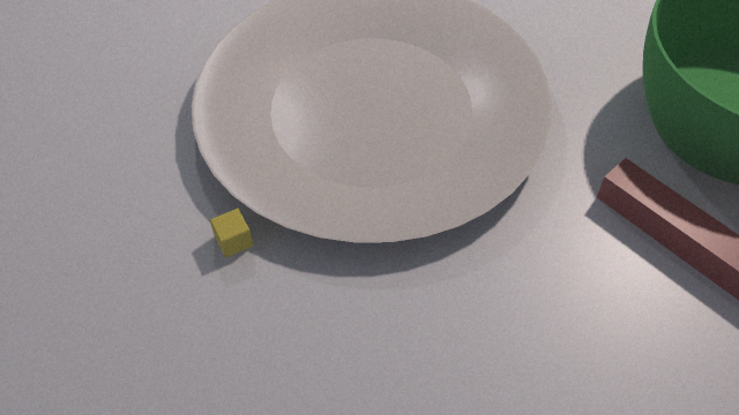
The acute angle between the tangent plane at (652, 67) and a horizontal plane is 84°.
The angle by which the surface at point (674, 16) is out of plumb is 13°.
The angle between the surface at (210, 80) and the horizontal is 15°.
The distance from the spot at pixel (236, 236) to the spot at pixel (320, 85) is 144 mm.
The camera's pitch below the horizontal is 54°.
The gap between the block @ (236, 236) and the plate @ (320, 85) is 4 mm.
